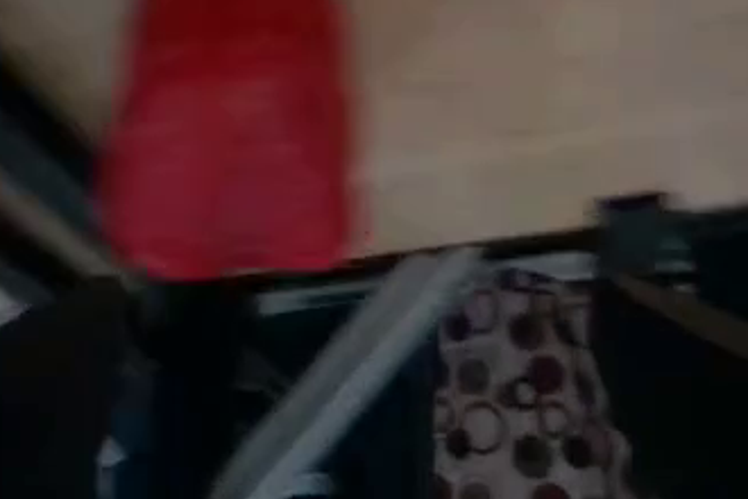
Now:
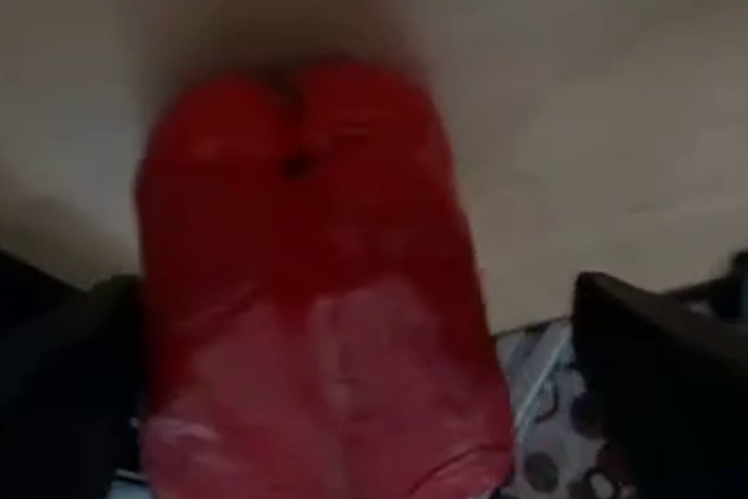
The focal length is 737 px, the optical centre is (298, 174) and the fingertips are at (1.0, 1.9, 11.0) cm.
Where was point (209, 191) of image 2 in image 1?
[176, 7]
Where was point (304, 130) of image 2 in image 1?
out of view
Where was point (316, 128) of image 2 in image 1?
out of view
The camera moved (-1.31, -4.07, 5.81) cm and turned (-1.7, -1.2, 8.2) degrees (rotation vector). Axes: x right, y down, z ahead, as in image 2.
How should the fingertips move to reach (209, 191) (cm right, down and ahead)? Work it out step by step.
Match in image 1: (176, 7)
Lens distortion: small
Without the rotation = (176, 7) rotated by (1.7, 1.2, -8.2) degrees = (167, 3)
Parallax in y = 3 − 191 = -188 px
Pixels from centre = 3 − 174 = -171 px
Depth = (focal length × move down − pixels from centre × move ahead) ÷ parallax = (737 × (-4.07) − (-171) × 5.81) ÷ (-188) = (-2999.59 − (-993.51)) ÷ (-188) = -2006.08 ÷ (-188) = 10.7 cm
Right of the camera = (x − centre x) × depth ÷ focal length = (209 − 298) × 10.7 ÷ 737 = -1.3 cm
Down from the camera = (y − centre y) × depth ÷ focal length = (191 − 174) × 10.7 ÷ 737 = 0.2 cm
From the fingertips = (right, down, depth) − fingertips = (-1.3, 0.2, 10.7) − (1.0, 1.9, 11.0) = (-2.3, -1.7, -0.3) cm
Is that point where the fingertips would close? maybe
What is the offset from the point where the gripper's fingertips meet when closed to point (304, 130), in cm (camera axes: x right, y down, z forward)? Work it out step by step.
Match in image 1: out of view, so can't triangulate
Estimated depth ≈ 10.2 cm
Right of the camera = (x − centre x) × depth ÷ focal length = (304 − 298) × 10.2 ÷ 737 = 0.1 cm
Down from the camera = (y − centre y) × depth ÷ focal length = (130 − 174) × 10.2 ÷ 737 = -0.6 cm
From the fingertips = (right, down, depth) − fingertips = (0.1, -0.6, 10.2) − (1.0, 1.9, 11.0) = (-0.9, -2.5, -0.8) cm
Is that point where the fingertips would close? no
